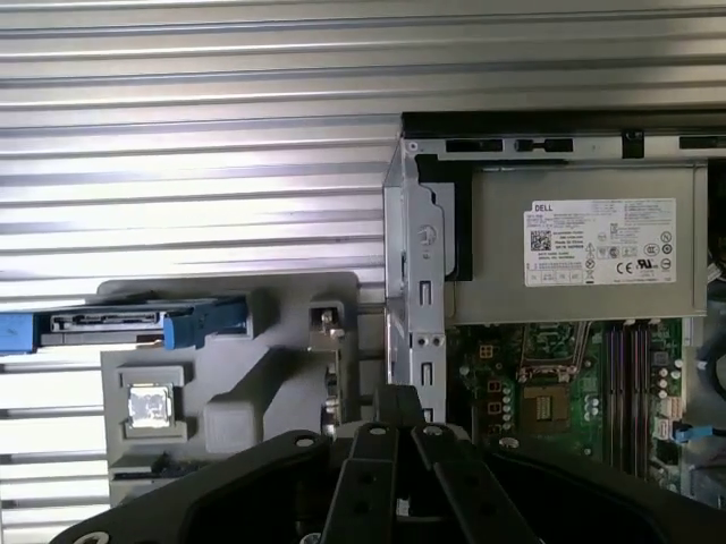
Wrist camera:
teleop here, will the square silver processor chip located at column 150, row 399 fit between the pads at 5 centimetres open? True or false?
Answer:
True
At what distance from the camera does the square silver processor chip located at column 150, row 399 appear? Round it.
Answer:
Around 14 inches.
